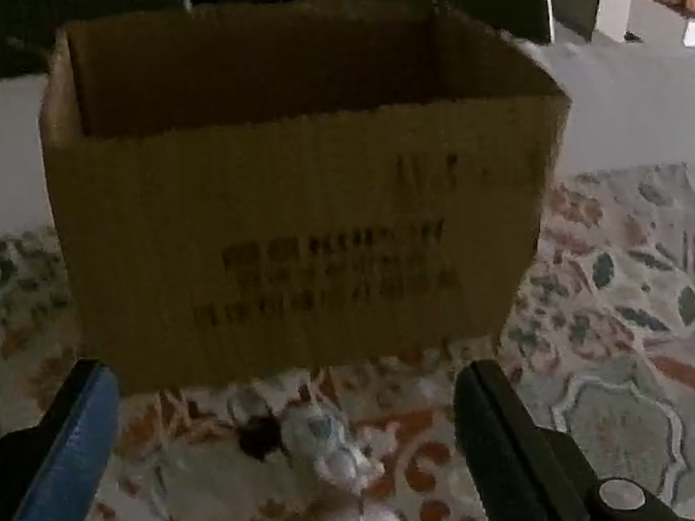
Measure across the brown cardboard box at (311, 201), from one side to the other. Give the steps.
Real size ≈ 20.4 cm
Edge pixels: (293, 5), (327, 363)
Size in pixels = sqrt((327 - 293)^2 + (363 - 5)^2) = 360 px
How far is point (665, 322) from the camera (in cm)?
35.3
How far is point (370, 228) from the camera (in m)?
0.28
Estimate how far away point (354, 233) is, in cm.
27.7
